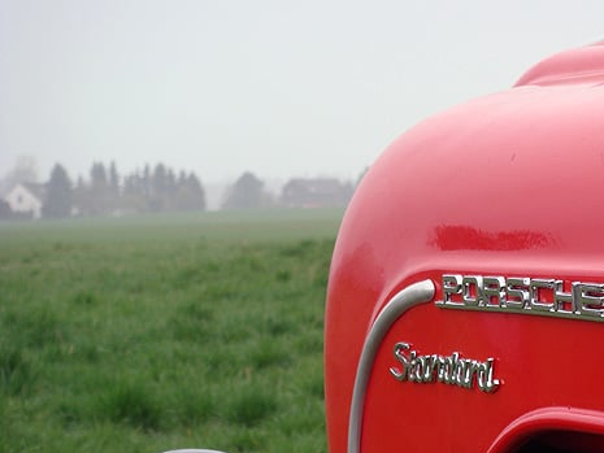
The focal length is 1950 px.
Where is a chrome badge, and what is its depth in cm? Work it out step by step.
Location: (444, 369)
Endpoints: (394, 356), (500, 380)
Size in the image = √((500 - 394)² + (380 - 356)²) = 109 px
True size ≈ 8.9 cm
Distance = focal length · true size / size in the image = 1950 · 8.9 / 109 = 159.2 cm
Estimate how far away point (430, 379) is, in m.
1.618
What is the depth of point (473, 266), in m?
1.548
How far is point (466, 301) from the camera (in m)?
1.552
